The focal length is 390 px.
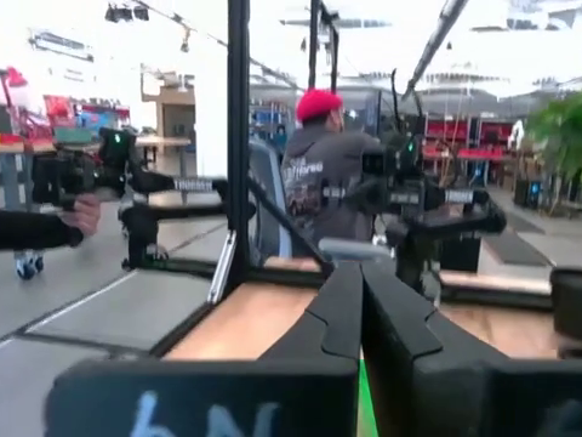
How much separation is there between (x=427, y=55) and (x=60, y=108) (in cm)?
362.0

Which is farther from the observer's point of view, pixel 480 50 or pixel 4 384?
pixel 480 50

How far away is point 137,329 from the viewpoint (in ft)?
7.526

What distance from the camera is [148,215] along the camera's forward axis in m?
0.897

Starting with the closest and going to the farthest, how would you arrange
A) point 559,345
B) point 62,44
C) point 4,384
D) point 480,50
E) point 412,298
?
point 412,298 < point 559,345 < point 4,384 < point 62,44 < point 480,50

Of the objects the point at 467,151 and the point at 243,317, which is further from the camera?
the point at 467,151

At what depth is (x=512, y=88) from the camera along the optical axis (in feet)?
14.646

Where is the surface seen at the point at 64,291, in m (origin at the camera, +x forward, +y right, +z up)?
(2.700, -1.478, -0.483)

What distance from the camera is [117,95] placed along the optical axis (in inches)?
166.89

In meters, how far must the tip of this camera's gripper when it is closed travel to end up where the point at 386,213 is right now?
0.572

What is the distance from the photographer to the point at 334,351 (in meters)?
0.062

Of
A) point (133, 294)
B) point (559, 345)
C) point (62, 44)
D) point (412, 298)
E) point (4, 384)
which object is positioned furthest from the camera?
point (62, 44)

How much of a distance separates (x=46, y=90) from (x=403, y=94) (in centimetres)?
351.0

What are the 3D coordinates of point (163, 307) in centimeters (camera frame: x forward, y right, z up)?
(258.8, -81.0, -57.0)

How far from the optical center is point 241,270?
859 millimetres

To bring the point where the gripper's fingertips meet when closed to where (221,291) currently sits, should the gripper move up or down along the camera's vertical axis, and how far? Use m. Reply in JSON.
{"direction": "down", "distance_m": 0.124}

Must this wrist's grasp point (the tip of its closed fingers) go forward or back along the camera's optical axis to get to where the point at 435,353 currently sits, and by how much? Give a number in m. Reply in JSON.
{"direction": "back", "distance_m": 0.048}

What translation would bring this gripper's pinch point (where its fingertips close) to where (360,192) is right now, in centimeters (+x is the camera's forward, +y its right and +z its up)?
(54.3, 9.8, 6.2)

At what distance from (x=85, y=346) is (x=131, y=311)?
43.0cm

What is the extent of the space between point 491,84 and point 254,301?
4.793 meters

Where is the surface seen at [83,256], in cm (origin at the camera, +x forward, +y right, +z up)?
(344.4, -173.7, -32.2)

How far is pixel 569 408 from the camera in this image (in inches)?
1.33

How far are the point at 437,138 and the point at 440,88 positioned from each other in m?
0.602

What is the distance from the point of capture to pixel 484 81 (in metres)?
4.501

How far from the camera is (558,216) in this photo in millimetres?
5146

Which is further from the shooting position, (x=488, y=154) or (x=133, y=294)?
(x=488, y=154)

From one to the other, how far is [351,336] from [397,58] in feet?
16.034
